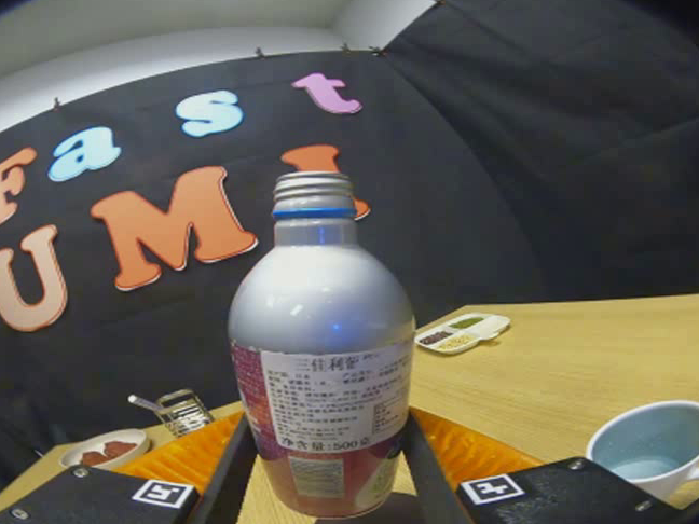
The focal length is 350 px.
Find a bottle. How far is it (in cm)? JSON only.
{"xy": [319, 305], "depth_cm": 10.1}
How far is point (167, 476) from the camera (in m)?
0.089
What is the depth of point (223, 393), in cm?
73.3
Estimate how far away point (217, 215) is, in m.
0.741
